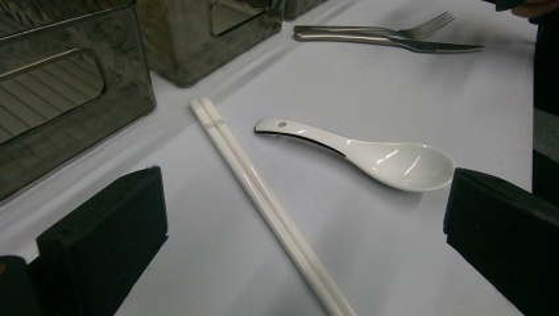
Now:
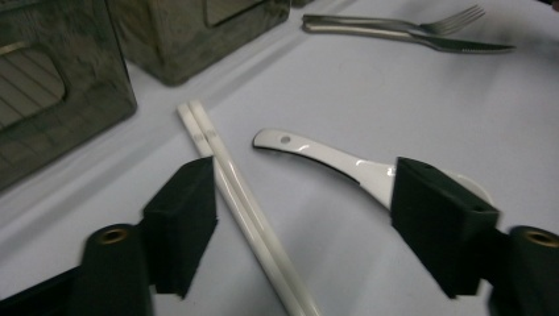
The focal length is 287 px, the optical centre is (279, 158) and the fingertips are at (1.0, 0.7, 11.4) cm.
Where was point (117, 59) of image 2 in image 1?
[143, 64]
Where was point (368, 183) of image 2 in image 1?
[356, 157]
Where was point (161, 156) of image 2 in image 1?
[178, 141]
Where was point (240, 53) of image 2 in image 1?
[240, 59]
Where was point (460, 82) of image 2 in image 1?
[438, 77]
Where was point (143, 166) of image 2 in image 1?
[163, 149]
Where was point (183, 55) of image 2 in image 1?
[193, 62]
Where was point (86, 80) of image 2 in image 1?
[119, 80]
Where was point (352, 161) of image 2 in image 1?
[343, 140]
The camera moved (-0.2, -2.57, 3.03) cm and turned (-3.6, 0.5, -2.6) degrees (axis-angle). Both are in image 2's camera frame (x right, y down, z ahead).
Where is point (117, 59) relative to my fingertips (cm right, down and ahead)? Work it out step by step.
Same point in image 1: (143, 64)
Lens distortion: small
Corrected for the turn = (143, 64) rotated by (3.6, -0.5, 2.6) degrees = (142, 37)
Shift in x = 142 - 117 = 25 px
Pixels from centre = 142 - 279 = -137 px
Depth = (focal length * move right - pixels from centre * move ahead) / shift = (287 * (-0.2) - (-137) * 3.03) / 25 = (-57.4 - (-415.11)) / 25 = 357.71 / 25 = 14.3 cm
Right of the camera = (x - centre x) * depth / focal length = (117 - 279) * 14.3 / 287 = -8.1 cm
Down from the camera = (y - centre y) * depth / focal length = (59 - 158) * 14.3 / 287 = -4.9 cm
Offset = (right, down, depth) - fingertips = (-8.1, -4.9, 14.3) - (1.0, 0.7, 11.4) = (-9.1, -5.6, 2.9) cm
Between the fingers? no
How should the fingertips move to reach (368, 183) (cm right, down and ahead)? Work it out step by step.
Same point in image 1: (356, 157)
Lens distortion: small
Corrected for the turn = (356, 157) rotated by (3.6, -0.5, 2.6) degrees = (354, 142)
Shift in y = 142 - 183 = -41 px
Pixels from centre = 142 - 158 = -16 px
Depth = (focal length * move down - pixels from centre * move ahead) / shift = (287 * (-2.57) - (-16) * 3.03) / (-41) = (-737.59 - (-48.48)) / (-41) = -689.11 / (-41) = 16.8 cm
Right of the camera = (x - centre x) * depth / focal length = (368 - 279) * 16.8 / 287 = 5.2 cm
Down from the camera = (y - centre y) * depth / focal length = (183 - 158) * 16.8 / 287 = 1.5 cm
Offset = (right, down, depth) - fingertips = (5.2, 1.5, 16.8) - (1.0, 0.7, 11.4) = (4.2, 0.8, 5.4) cm
Between the fingers? no
